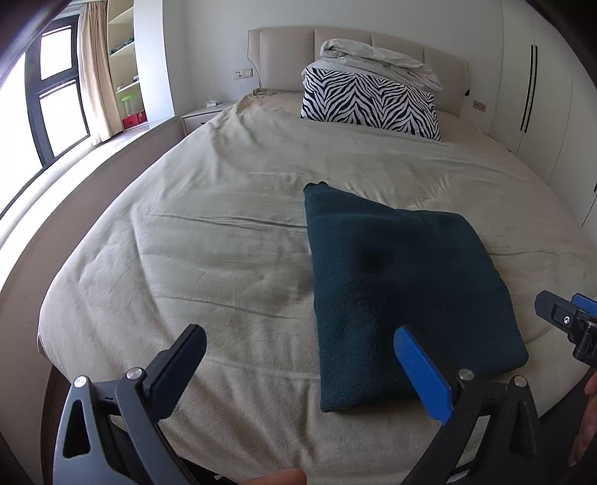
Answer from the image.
### Compute the depth of the nightstand at (201, 115) in camera coordinates.
~145.7 cm

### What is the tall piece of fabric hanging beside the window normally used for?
It is used to block light and give privacy at the window.

### Depth estimate for the dark teal garment at (392, 283), please.
~20.6 cm

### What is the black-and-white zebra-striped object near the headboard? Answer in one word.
Pillow

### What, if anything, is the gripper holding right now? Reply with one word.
Nothing

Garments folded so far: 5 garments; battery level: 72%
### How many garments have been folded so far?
5 garments

